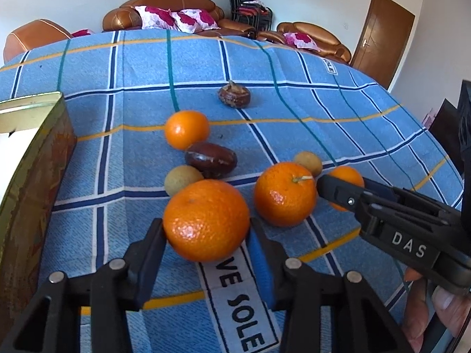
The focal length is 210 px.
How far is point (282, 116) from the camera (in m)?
0.255
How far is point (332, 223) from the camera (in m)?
0.152
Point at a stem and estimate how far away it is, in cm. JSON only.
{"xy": [302, 179], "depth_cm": 12.7}
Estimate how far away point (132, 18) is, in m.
1.750
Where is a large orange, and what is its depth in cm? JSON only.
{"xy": [206, 220], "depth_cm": 9.8}
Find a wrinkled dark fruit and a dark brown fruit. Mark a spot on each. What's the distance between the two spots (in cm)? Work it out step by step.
Wrinkled dark fruit: pixel (234, 96), depth ≈ 23.8 cm
Dark brown fruit: pixel (211, 158), depth ≈ 14.9 cm
Offset across the image ≈ 8.5 cm
Depth offset = 23.8 - 14.9 = 8.9 cm
Straight-line distance = √(offset across the image² + depth offset²) = √(8.5² + 8.9²) = 12.3 cm
